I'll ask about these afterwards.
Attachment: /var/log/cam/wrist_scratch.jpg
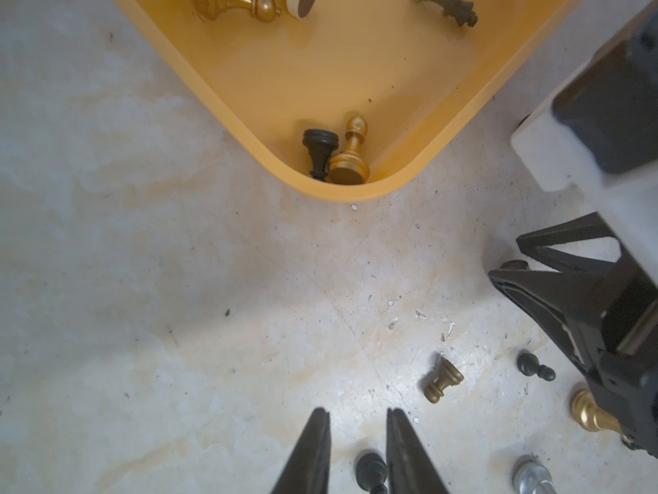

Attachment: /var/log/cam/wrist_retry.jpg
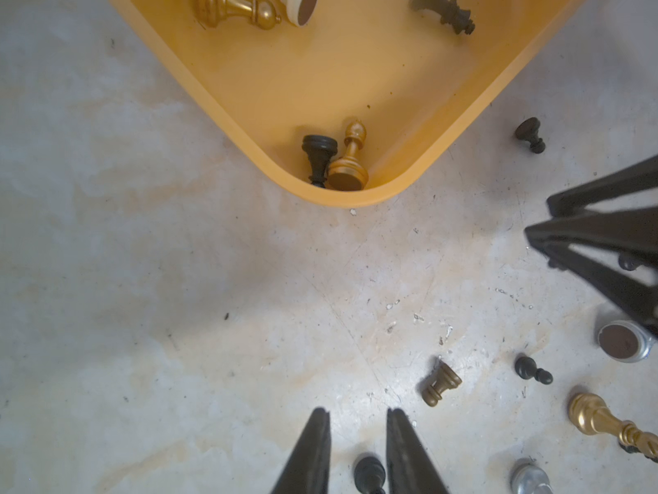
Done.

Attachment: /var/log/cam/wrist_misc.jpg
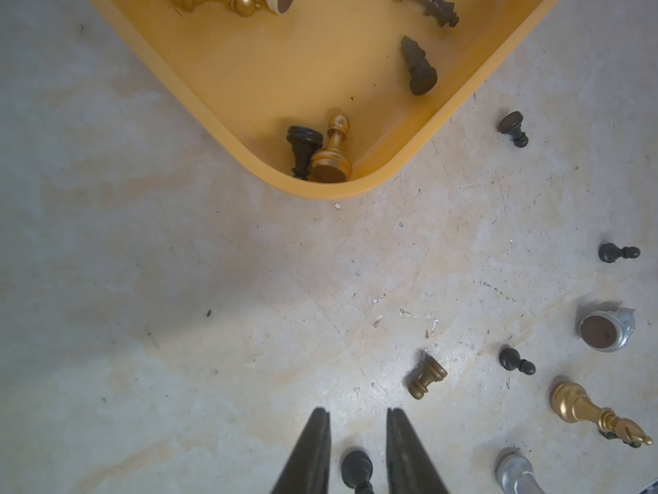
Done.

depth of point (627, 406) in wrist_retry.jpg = 20.7 cm.
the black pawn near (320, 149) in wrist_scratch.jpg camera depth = 15.9 cm.
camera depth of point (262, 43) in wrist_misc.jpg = 16.9 cm.
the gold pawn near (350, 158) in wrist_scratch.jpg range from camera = 15.4 cm.
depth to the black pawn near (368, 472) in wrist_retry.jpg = 17.1 cm.
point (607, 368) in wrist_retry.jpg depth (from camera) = 20.5 cm.
